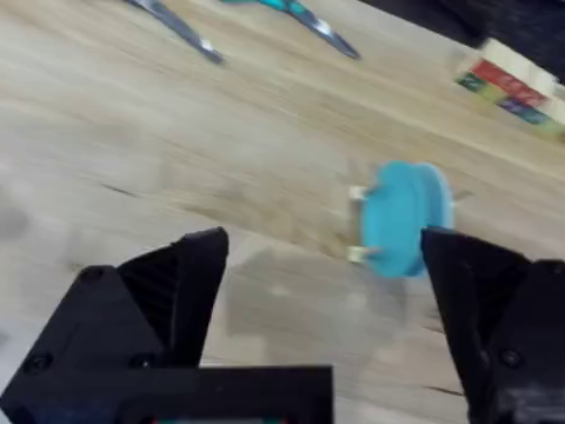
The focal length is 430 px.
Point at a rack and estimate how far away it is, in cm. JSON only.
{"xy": [397, 222], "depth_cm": 41.0}
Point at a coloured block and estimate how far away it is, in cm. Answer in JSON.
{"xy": [518, 81], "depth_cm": 49.6}
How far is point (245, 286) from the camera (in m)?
0.446
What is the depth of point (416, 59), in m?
0.538
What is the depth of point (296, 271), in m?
0.460
